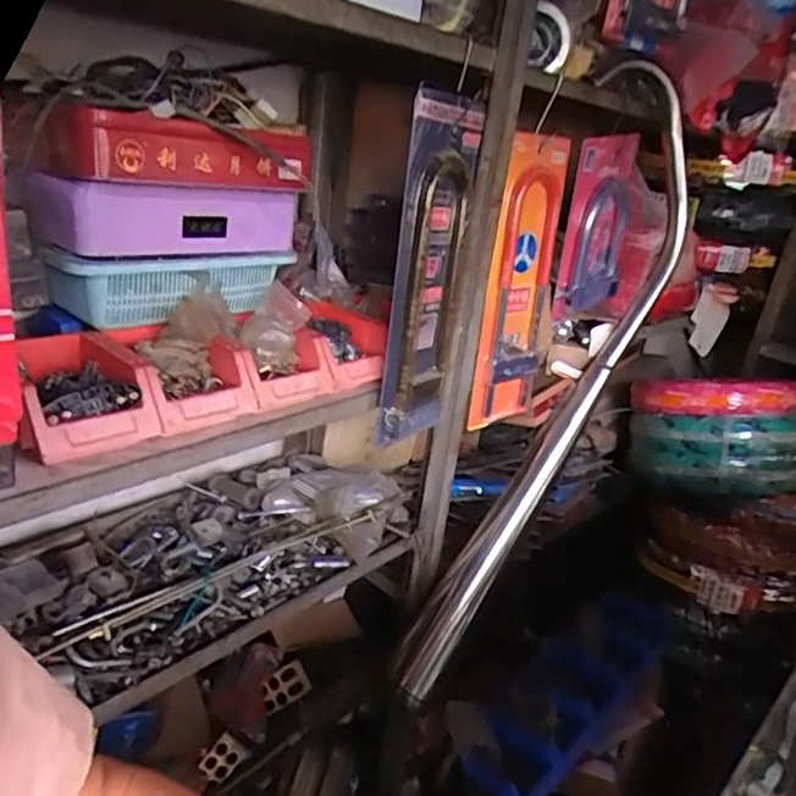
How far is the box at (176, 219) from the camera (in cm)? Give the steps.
Opposite edges: (23, 209), (293, 231)
Actual size ≈ 29.5 cm
Size in pixels = √((293 − 23)² + (231 − 209)²) = 271 px
Focal length ≈ 690 px
Depth = focal length × actual size / size in pixels = 690 × 29.5 / 271 = 75.1 cm
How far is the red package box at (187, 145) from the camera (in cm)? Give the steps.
Opposite edges: (40, 136), (310, 167)
Actual size ≈ 28.5 cm
Size in pixels = √((310 − 40)² + (167 − 136)²) = 272 px
Depth = focal length × actual size / size in pixels = 690 × 28.5 / 272 = 72.3 cm
